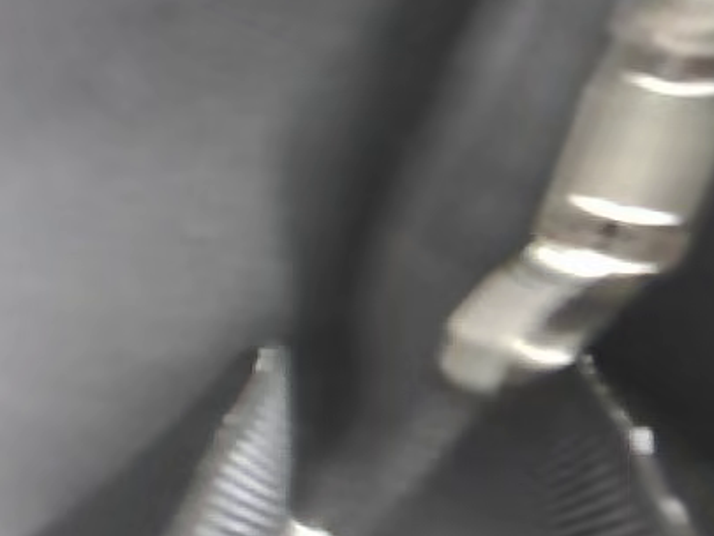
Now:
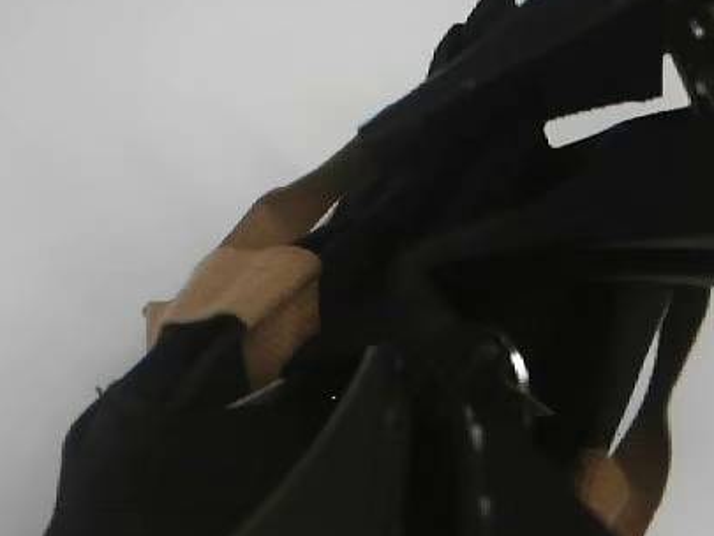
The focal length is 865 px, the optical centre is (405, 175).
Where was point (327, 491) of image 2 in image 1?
on the gripper
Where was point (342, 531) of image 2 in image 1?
on the gripper
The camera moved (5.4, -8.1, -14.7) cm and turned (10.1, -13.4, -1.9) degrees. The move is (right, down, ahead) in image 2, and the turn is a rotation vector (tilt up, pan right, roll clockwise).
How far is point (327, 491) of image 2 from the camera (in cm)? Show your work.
Match in image 1: it moves with the camera, so can't triangulate
Depth by eye ≈ 8.1 cm
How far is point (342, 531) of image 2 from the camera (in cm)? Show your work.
Match in image 1: it moves with the camera, so can't triangulate
Depth by eye ≈ 7.5 cm
